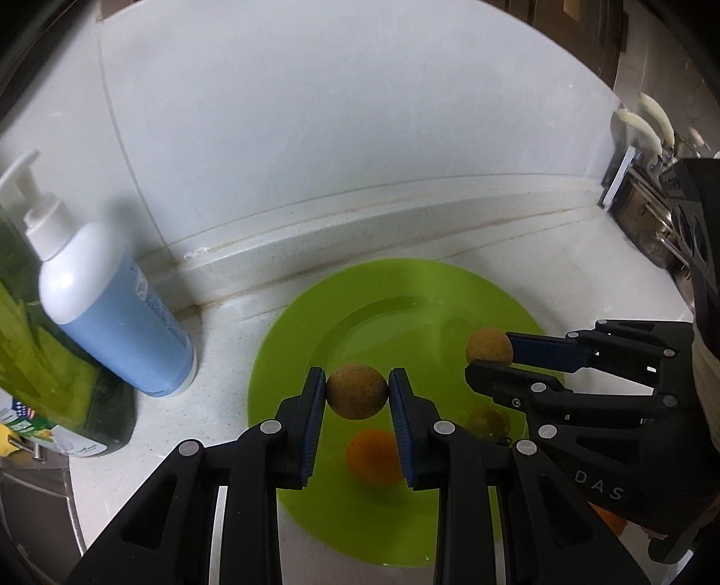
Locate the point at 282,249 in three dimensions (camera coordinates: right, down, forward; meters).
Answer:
(-0.060, -0.045, 0.216)

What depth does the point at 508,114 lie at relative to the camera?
197mm

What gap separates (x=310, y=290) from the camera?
20.2 cm

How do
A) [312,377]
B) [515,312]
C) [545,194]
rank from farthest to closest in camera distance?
[545,194] → [515,312] → [312,377]

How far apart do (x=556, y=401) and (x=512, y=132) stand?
275 millimetres

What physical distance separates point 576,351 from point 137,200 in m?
0.29

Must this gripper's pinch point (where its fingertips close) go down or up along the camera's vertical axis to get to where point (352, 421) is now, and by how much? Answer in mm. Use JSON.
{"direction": "down", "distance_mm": 38}

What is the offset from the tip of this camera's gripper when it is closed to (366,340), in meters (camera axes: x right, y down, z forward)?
(0.007, -0.009, 0.066)

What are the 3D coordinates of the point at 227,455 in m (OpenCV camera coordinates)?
(-0.039, 0.046, 0.069)

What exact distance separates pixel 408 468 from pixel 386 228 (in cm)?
21.0

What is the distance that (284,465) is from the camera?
0.07 meters

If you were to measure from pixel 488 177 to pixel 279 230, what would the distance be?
0.23 metres

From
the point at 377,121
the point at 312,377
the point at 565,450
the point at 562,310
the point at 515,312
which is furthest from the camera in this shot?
the point at 562,310

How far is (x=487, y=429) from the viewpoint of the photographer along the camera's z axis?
0.496ft

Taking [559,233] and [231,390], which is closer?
[231,390]

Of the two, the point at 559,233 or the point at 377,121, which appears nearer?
the point at 377,121

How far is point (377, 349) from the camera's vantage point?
0.634 feet

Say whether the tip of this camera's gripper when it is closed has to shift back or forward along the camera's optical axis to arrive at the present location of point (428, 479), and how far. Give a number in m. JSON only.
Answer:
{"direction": "back", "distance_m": 0.066}

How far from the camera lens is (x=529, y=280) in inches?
9.79

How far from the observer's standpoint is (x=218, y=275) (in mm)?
205

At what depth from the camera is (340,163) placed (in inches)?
7.56

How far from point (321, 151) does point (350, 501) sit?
0.748 feet

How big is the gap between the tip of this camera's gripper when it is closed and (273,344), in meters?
0.07

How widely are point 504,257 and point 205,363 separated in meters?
0.30

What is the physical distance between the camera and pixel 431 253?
0.864 ft

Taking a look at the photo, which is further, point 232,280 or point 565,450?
point 232,280

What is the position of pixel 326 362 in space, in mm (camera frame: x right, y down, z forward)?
(-20, 39, 185)
